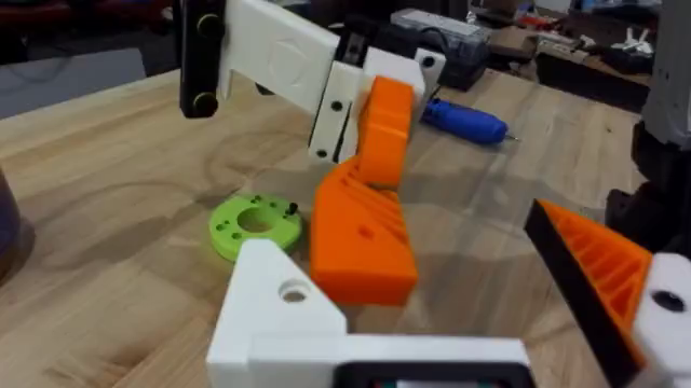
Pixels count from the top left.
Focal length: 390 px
> I'd like the distance from the camera to point (608, 75).
Options: 86.8 cm | 149.7 cm
149.7 cm
> depth of point (371, 84)
Options: 20.6 cm | 9.6 cm
20.6 cm
> Which is the far one, point (130, 314) or point (271, 238)?
Options: point (130, 314) | point (271, 238)
point (271, 238)
> the depth at point (288, 176)?
Options: 87.3 cm | 14.8 cm | 26.8 cm | 48.3 cm
48.3 cm
> For this image, determine the depth of point (356, 194).
Options: 17.4 cm | 9.5 cm
17.4 cm
> Kindly provide the distance between point (130, 314) and point (356, 194).
Options: 216.4 cm | 49.7 cm | 23.8 cm | 103.7 cm
23.8 cm
> Distance, point (271, 238) to point (384, 211)?
Options: 21.9 cm | 30.8 cm
21.9 cm
